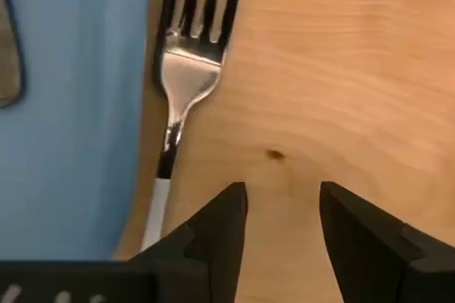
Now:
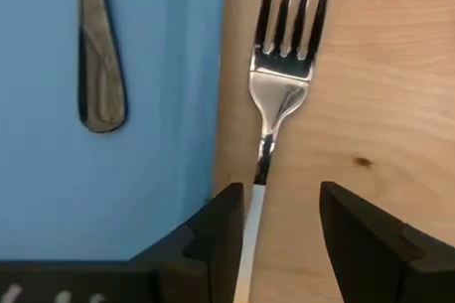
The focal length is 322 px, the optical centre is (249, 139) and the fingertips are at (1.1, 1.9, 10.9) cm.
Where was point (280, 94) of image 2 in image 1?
[191, 79]
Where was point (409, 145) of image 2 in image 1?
[321, 138]
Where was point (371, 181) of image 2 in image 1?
[283, 174]
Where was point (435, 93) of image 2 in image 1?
[348, 87]
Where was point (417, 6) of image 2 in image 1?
out of view
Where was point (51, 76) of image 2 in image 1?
out of view
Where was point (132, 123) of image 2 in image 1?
[30, 101]
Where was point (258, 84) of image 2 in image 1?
[167, 67]
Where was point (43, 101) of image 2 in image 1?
out of view
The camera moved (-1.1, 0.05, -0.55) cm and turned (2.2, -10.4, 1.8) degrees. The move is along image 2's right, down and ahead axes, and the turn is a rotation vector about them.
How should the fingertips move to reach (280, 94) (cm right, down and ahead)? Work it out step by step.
Match in image 1: (191, 79)
Lens distortion: small
Corrected for the turn = (191, 79) rotated by (-2.2, 10.4, -1.8) degrees = (249, 94)
Shift in x = 249 - 280 = -31 px
Pixels from centre = 249 - 249 = 0 px
Depth = (focal length · move right - pixels from centre · move ahead) / shift = (322 · (-1.1) - 0 · (-0.55)) / (-31) = (-354.2 - 0) / (-31) = -354.2 / (-31) = 11.4 cm
Right of the camera = (x - centre x) · depth / focal length = (280 - 249) · 11.4 / 322 = 1.1 cm
Down from the camera = (y - centre y) · depth / focal length = (94 - 139) · 11.4 / 322 = -1.6 cm
Offset = (right, down, depth) - fingertips = (1.1, -1.6, 11.4) - (1.1, 1.9, 10.9) = (0.0, -3.5, 0.5) cm
If I closed now, would that point be between the fingertips? no
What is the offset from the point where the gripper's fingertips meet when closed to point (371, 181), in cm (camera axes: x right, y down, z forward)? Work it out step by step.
Match in image 1: (283, 174)
Lens distortion: small
Corrected for the turn = (283, 174) rotated by (-2.2, 10.4, -1.8) degrees = (346, 186)
Shift in x = 346 - 371 = -25 px
Pixels from centre = 346 - 249 = 97 px
Depth = (focal length · move right - pixels from centre · move ahead) / shift = (322 · (-1.1) - 97 · (-0.55)) / (-25) = (-354.2 - (-53.35)) / (-25) = -300.85 / (-25) = 12.0 cm
Right of the camera = (x - centre x) · depth / focal length = (371 - 249) · 12.0 / 322 = 4.5 cm
Down from the camera = (y - centre y) · depth / focal length = (181 - 139) · 12.0 / 322 = 1.6 cm
Offset = (right, down, depth) - fingertips = (4.5, 1.6, 12.0) - (1.1, 1.9, 10.9) = (3.4, -0.3, 1.1) cm
If I closed now, would that point be between the fingertips? maybe
